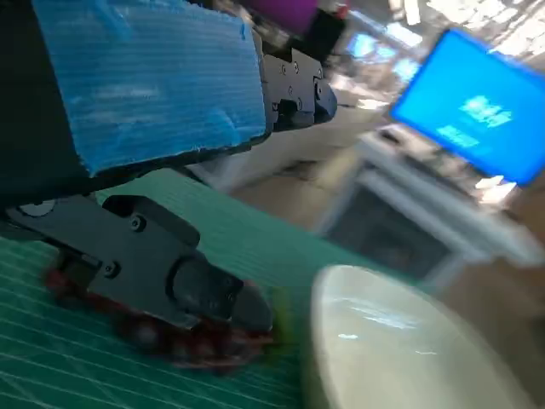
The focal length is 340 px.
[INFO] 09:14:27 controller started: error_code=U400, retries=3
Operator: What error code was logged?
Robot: U400
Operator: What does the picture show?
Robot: A dark robotic gripper with blue tape is over a green gridded mat, near a pale bowl and some blurry dark red items, with a lit blue screen in the background.
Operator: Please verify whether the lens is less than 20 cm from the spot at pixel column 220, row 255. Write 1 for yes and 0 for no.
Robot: 0
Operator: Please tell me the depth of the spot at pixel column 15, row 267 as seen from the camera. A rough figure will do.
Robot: The camera is 23 cm from the spot at pixel column 15, row 267.
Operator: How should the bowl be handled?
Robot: Gently, by its rim
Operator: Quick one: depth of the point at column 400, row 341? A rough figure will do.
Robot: Somewhere near 38 cm.
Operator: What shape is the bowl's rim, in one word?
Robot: Round
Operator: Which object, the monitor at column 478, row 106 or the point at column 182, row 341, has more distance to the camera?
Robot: My answer is the monitor.
